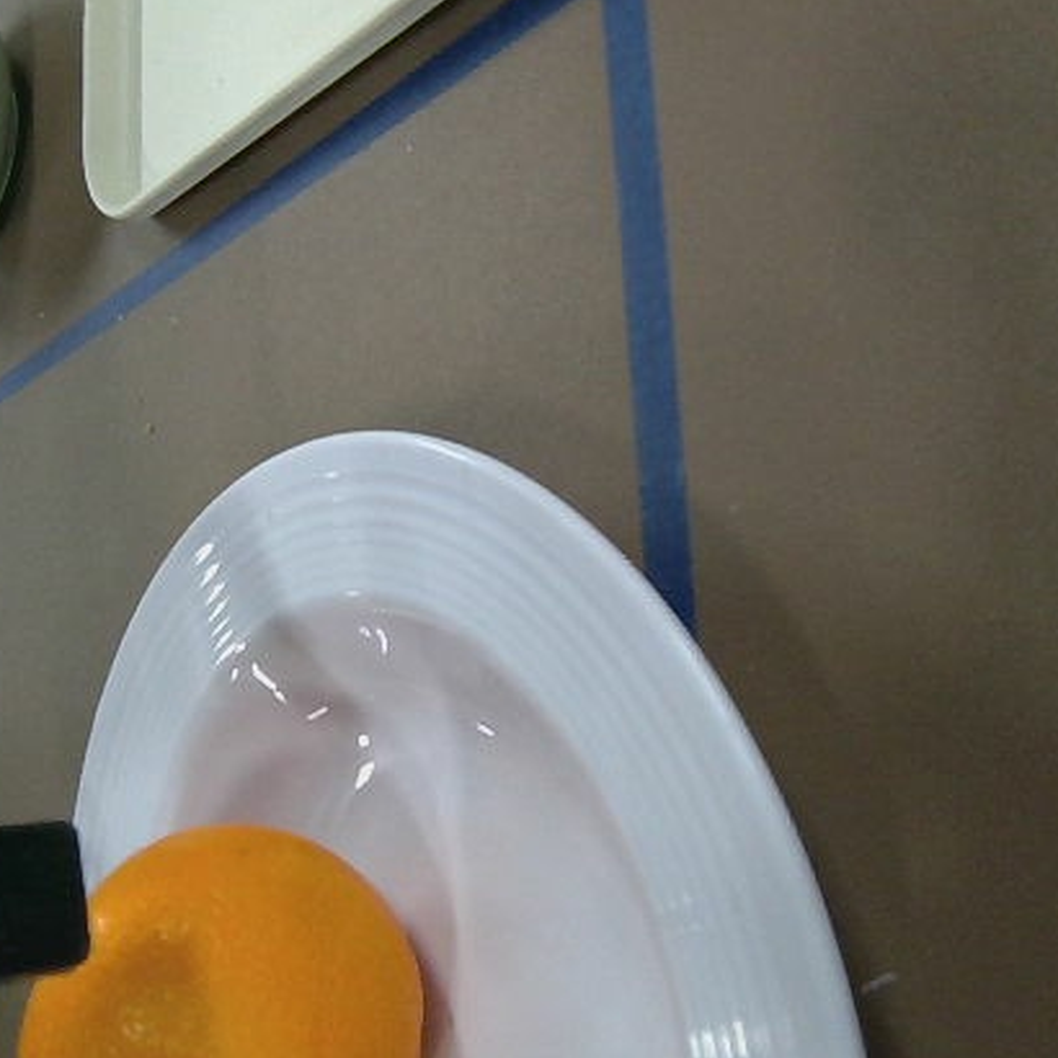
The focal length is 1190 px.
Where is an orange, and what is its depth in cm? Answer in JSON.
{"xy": [228, 1043], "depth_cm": 20.6}
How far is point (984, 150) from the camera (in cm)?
16.4
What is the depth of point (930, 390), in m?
0.169
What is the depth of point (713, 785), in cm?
15.6
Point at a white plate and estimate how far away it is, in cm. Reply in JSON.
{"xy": [390, 656], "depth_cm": 22.3}
